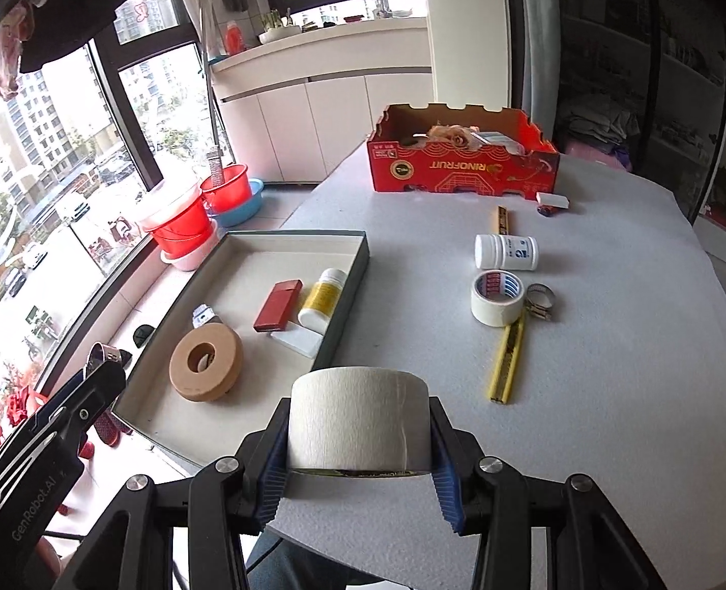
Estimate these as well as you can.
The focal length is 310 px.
Input: How far off is the spot at pixel 456,541 from whoever took this picture? (Unit: metres)
Output: The range from the camera to the spot at pixel 456,541 is 0.164 m.
Input: Could you estimate how far the spot at pixel 245,127 is from the camera? (Unit: metres)
Output: The spot at pixel 245,127 appears at a camera distance of 1.421 m.
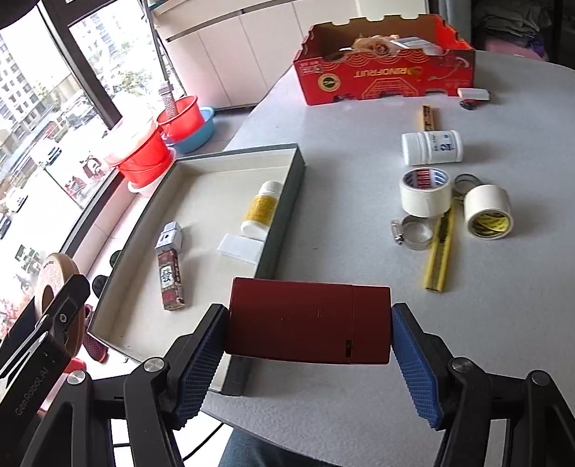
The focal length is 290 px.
Input: How far off is the spot at pixel 116,114 from whoever took this picture? (Unit: metres)
Output: The range from the camera to the spot at pixel 116,114 is 1.301 m.
Input: Could you estimate how far the spot at pixel 534,173 is from the camera? (Unit: metres)
Output: The spot at pixel 534,173 appears at a camera distance of 0.246 m.
